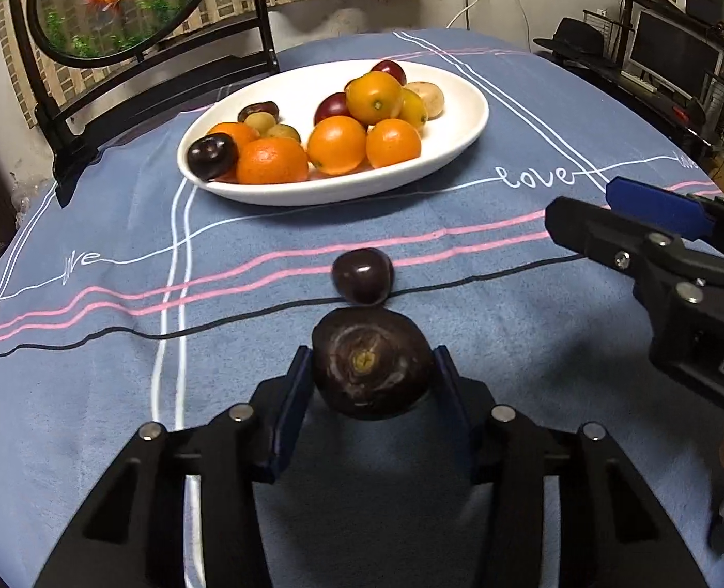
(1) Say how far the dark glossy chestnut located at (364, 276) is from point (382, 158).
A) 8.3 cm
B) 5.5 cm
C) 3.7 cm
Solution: A) 8.3 cm
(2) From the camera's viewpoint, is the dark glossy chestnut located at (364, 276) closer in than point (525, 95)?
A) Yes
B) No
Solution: A) Yes
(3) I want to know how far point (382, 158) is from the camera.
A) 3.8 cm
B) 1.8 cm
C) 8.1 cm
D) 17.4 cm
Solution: D) 17.4 cm
